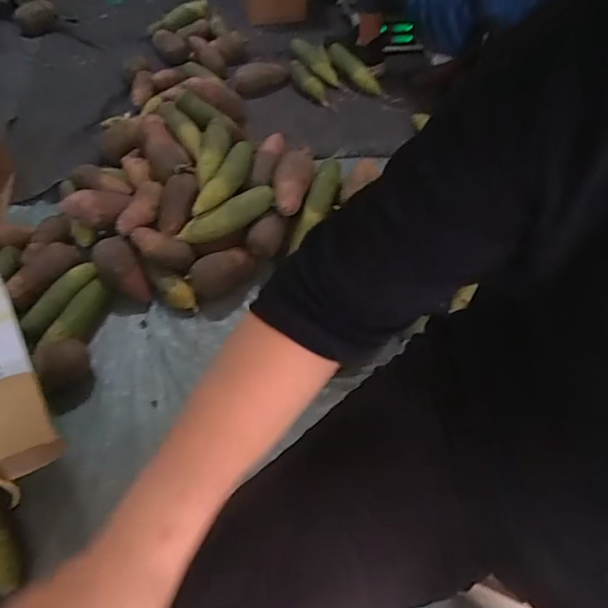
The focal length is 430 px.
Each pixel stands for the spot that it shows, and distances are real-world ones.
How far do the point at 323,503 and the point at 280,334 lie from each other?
0.163m

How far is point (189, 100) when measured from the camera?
1.038 m

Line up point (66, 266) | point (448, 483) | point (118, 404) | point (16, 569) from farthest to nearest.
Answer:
point (66, 266) → point (118, 404) → point (16, 569) → point (448, 483)

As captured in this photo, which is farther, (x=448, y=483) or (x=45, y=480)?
(x=45, y=480)

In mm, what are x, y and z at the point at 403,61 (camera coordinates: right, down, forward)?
(309, -762, 1368)

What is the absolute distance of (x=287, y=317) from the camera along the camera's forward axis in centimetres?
28.1

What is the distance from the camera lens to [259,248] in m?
0.839

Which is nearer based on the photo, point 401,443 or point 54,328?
point 401,443

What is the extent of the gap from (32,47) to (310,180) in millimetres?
1299

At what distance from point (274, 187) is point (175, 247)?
229 mm

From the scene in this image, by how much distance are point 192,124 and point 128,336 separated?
54.9 centimetres

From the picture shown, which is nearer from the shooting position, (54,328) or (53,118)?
(54,328)

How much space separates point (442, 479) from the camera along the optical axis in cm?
34.4

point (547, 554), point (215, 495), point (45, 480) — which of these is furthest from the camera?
point (45, 480)

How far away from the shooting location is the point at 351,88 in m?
1.310

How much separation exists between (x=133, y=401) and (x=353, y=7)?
139.6 centimetres

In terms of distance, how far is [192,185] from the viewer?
82.3 cm

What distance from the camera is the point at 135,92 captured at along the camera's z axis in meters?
1.188

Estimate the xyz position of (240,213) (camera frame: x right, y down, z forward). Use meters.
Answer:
(-0.126, -0.177, 0.830)

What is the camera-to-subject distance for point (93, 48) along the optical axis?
139.2 cm

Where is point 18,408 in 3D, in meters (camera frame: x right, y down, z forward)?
(-0.362, 0.132, 0.516)

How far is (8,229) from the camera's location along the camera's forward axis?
2.696ft

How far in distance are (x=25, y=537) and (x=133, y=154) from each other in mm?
822
